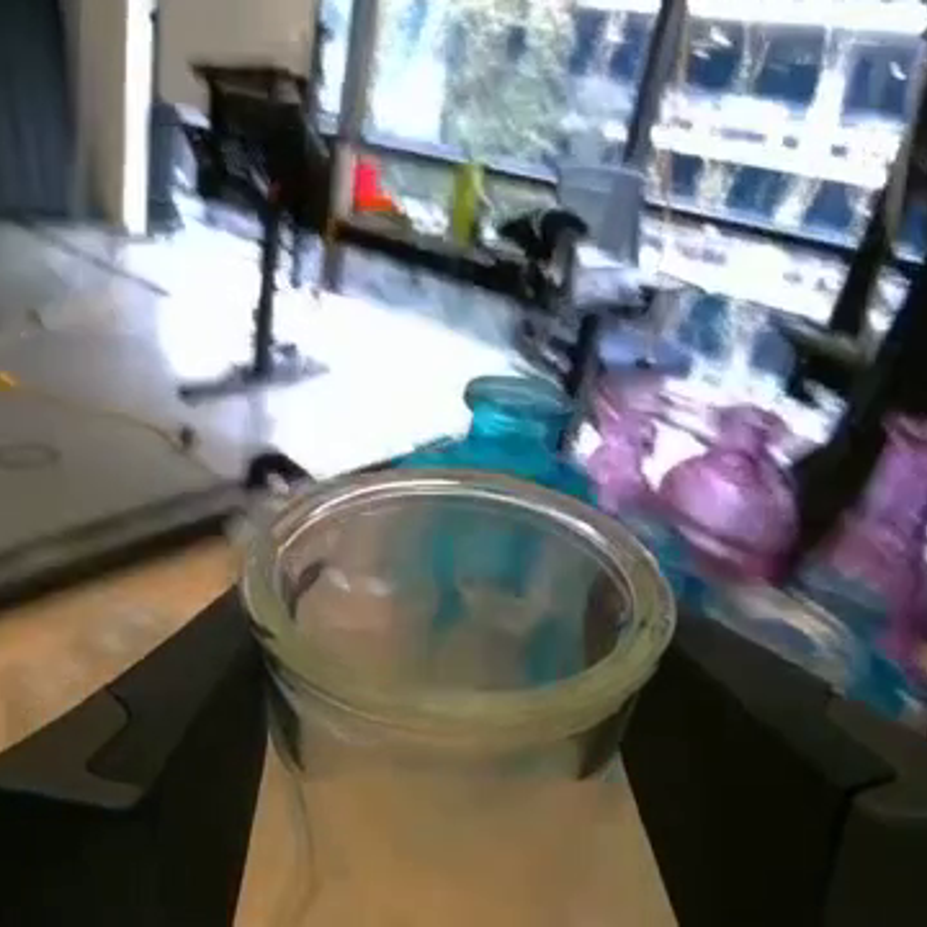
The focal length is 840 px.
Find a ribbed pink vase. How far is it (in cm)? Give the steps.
Pixel: (724, 490)
Edge pixels: (660, 494), (791, 494)
Span in the image = 791 - 660 = 131 px
Physical span ≈ 5.4 cm
Distance = focal length * physical span / span in the image = 840 * 5.4 / 131 = 34.6 cm
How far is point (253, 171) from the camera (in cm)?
249.3
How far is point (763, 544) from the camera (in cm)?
35.2
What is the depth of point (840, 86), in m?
2.77
